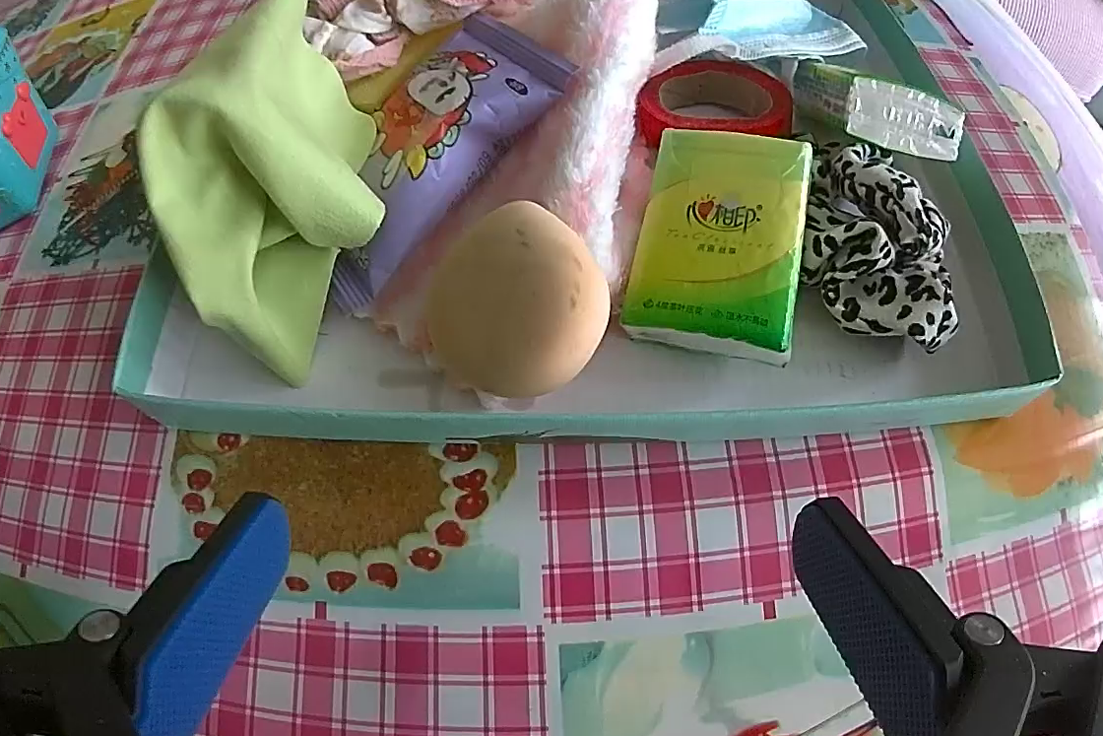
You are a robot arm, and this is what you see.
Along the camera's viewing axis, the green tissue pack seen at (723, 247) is 0.169 m out.
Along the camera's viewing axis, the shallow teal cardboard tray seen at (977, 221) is 0.190 m out.
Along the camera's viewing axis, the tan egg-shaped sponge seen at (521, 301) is 0.158 m out.
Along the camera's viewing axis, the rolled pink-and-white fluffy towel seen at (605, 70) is 0.178 m out.
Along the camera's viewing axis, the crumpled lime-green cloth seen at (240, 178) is 0.158 m out.
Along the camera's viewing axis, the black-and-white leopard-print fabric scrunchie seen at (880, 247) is 0.164 m out.
